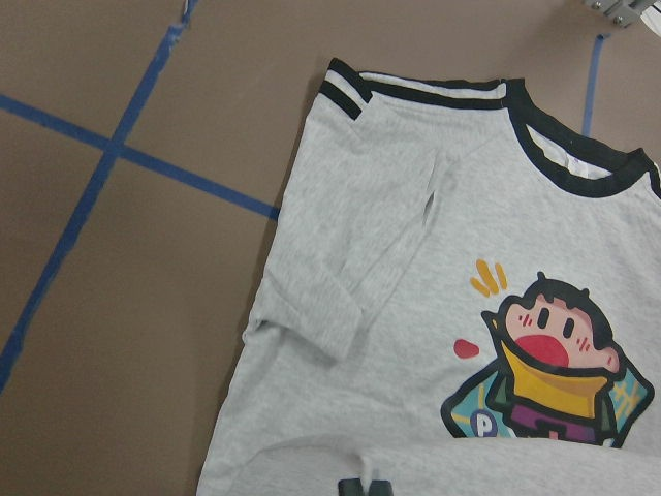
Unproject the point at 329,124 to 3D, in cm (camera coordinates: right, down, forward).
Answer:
(-0.1, -10.5, 39.9)

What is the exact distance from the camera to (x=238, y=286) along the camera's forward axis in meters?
0.349

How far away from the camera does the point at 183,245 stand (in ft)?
1.130

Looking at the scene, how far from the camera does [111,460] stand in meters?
0.299

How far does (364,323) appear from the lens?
1.217ft

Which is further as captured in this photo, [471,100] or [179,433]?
[471,100]

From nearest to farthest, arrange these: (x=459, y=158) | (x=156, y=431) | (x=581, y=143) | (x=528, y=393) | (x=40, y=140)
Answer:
(x=156, y=431) < (x=40, y=140) < (x=528, y=393) < (x=459, y=158) < (x=581, y=143)

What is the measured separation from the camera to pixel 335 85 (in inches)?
15.69

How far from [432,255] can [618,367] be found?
20.6cm

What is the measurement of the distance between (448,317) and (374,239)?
89 mm

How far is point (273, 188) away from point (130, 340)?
5.94 inches

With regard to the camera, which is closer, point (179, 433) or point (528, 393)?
point (179, 433)

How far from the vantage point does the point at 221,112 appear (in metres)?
0.379

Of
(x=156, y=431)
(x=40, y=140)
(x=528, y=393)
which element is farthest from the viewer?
(x=528, y=393)

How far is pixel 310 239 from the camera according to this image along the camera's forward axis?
370 mm

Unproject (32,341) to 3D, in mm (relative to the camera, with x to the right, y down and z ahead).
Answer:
(-188, 57, 302)

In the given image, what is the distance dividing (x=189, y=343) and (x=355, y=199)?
16.8 cm

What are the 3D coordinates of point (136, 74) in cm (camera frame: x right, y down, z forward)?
(-14.7, -13.4, 36.4)

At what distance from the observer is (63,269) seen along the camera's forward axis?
31.7cm

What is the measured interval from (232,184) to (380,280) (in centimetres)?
13.8

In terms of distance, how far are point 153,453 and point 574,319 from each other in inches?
14.29

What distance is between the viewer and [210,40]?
1.281 ft
